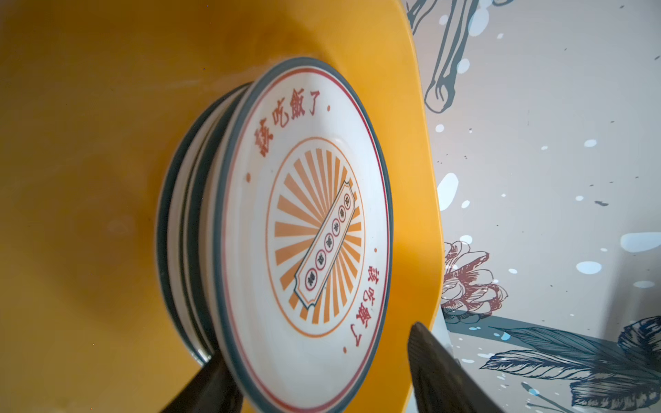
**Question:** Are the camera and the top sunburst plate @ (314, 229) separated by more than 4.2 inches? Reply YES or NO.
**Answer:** YES

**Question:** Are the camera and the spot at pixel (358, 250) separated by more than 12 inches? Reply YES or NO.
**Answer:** NO

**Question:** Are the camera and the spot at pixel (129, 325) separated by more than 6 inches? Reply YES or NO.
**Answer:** NO

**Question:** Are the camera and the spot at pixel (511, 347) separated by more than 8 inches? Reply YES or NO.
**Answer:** YES

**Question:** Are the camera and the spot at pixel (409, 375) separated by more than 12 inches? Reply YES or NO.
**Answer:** NO

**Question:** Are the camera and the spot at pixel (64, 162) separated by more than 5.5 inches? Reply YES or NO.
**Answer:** NO

